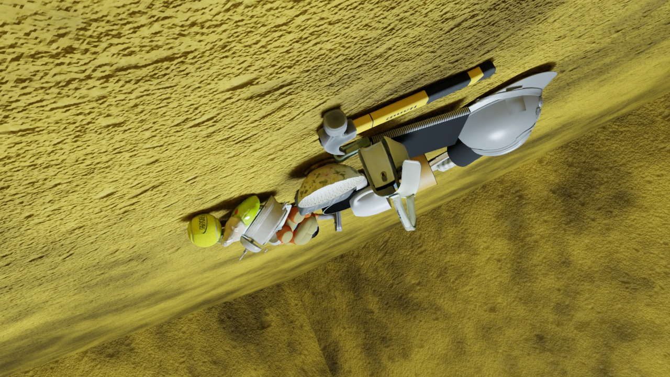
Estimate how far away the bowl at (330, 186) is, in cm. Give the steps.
Opposite edges: (297, 205), (364, 176)
Physical span ≈ 14.8 cm
Apparent span = √((364 − 297)² + (205 − 176)²) = 73 px
Focal length ≈ 480 px
Distance from the camera = focal length × physical span / apparent span = 480 × 14.8 / 73 = 97.3 cm
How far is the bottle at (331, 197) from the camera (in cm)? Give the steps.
Opposite edges: (298, 207), (365, 180)
Physical span ≈ 17.5 cm
Apparent span = √((365 − 298)² + (207 − 180)²) = 72 px
Distance from the camera = focal length × physical span / apparent span = 480 × 17.5 / 72 = 116.7 cm
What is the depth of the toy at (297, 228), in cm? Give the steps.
Opposite edges: (275, 233), (318, 233)
Physical span ≈ 11.3 cm
Apparent span = 318 − 275 = 43 px
Distance from the camera = focal length × physical span / apparent span = 480 × 11.3 / 43 = 126.1 cm
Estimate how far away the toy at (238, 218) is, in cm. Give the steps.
Opposite edges: (257, 196), (222, 246)
Physical span ≈ 12.3 cm
Apparent span = √((257 − 222)² + (246 − 196)²) = 61 px
Distance from the camera = focal length × physical span / apparent span = 480 × 12.3 / 61 = 96.8 cm
